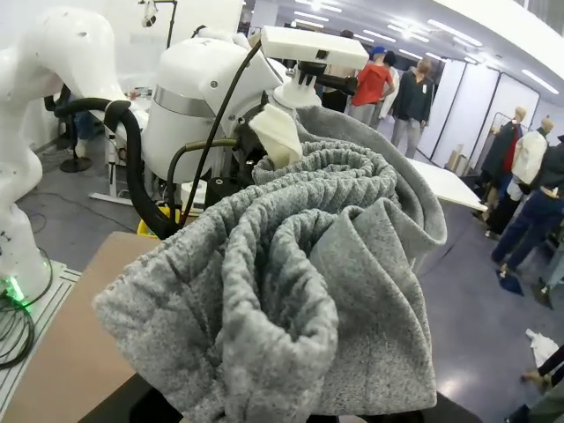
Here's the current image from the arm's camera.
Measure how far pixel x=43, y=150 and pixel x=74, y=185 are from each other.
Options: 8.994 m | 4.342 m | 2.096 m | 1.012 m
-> 1.012 m
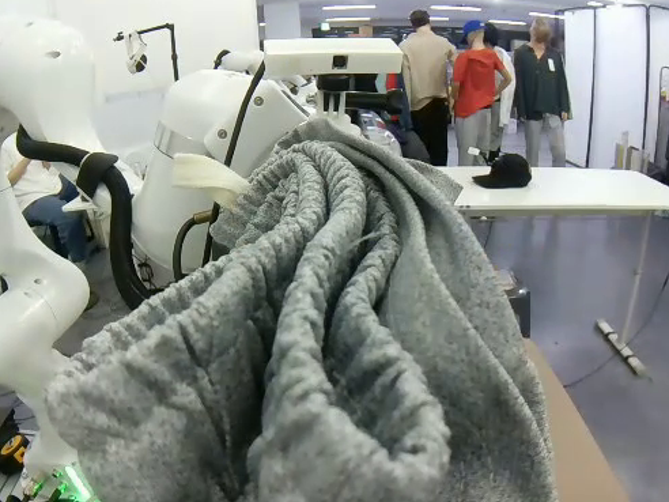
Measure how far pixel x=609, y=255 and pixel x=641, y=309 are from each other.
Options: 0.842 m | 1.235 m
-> 0.842 m
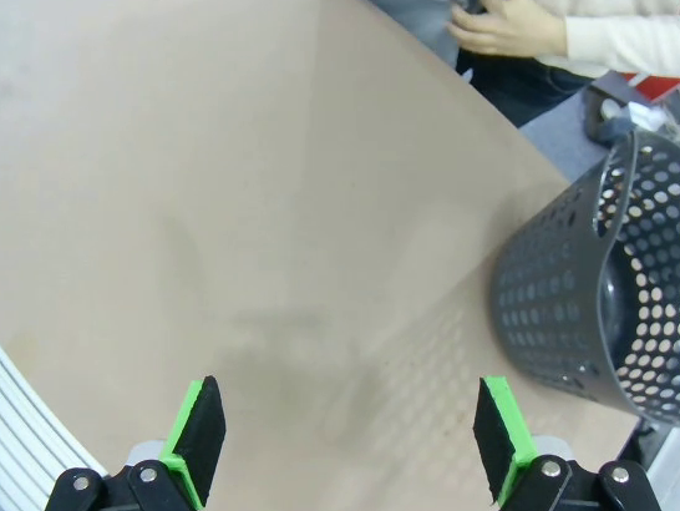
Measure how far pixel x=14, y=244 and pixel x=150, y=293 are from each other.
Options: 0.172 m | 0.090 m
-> 0.172 m
